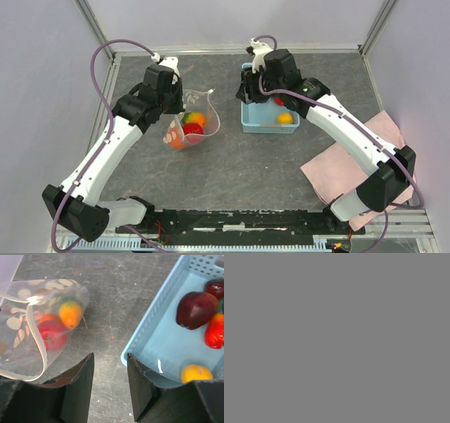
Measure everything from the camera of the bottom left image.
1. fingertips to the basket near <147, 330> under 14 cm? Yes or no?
no
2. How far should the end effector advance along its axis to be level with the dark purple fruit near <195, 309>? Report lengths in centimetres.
14.3 cm
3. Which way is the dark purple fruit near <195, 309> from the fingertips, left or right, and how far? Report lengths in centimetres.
right by 17.6 cm
